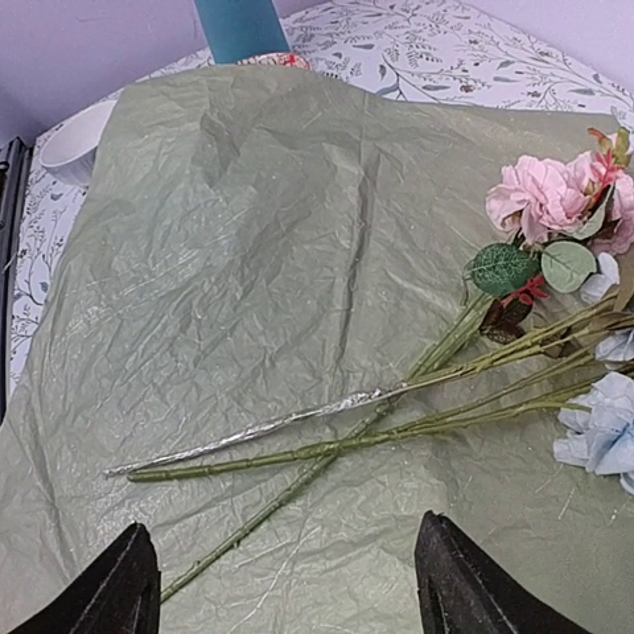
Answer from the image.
Input: to point at the sheet seen at [281, 223] how must the gripper move in left right and up down
Report lengths in cm.
Output: Left: 0.1 cm, up: 0.7 cm
Input: What is the remaining forward travel for the fingers to reach the flower seen at [630, 435] (cm)?
Output: 7.0 cm
Input: How much approach distance remains between the fingertips and the sheet seen at [281, 223] (cm)?
Output: 26.8 cm
Input: What's the left-right separation from the fingertips to the flower seen at [630, 435] (cm)?
Output: Right: 17.5 cm
